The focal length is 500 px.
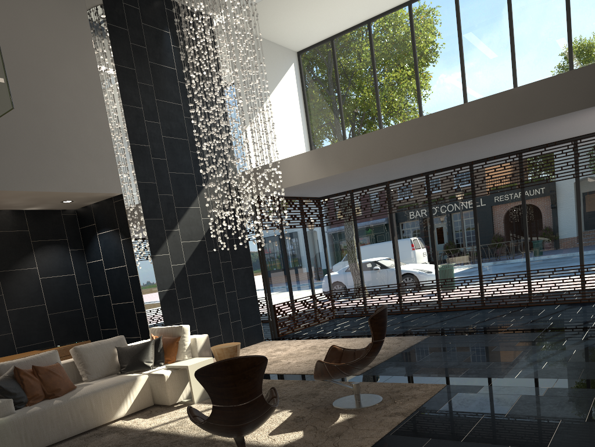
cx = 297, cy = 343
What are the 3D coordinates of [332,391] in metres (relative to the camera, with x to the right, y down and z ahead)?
(0.38, 0.52, 5.47)

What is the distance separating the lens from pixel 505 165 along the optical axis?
9113 millimetres

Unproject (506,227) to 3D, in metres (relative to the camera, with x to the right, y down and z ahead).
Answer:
(3.89, -2.17, 9.33)

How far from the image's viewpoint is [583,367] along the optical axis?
500cm

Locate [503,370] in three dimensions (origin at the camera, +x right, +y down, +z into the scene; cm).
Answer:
(219, 28, 532)

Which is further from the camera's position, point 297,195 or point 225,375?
point 297,195

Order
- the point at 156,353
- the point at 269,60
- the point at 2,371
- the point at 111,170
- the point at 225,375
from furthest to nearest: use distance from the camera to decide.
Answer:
the point at 269,60 > the point at 111,170 > the point at 156,353 > the point at 2,371 > the point at 225,375

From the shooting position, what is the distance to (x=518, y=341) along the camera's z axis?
6.59m

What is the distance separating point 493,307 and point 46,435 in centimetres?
807

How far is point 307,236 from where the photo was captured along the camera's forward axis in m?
11.1

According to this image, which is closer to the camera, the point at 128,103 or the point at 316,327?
the point at 128,103

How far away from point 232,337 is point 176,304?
4.57ft

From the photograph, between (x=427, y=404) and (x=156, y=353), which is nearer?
(x=427, y=404)

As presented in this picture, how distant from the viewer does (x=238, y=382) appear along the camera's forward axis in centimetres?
311

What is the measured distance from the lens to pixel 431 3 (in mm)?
9256

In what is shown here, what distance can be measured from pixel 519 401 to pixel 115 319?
20.7 ft

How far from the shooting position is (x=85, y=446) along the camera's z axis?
4.80 m

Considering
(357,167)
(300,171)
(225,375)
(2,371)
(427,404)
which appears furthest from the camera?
(300,171)

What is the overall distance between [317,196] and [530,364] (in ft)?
23.2

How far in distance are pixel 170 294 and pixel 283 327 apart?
2.95 m

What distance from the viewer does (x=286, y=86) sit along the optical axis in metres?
10.7

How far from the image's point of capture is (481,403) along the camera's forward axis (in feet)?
14.4

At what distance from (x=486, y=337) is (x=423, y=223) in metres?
3.88
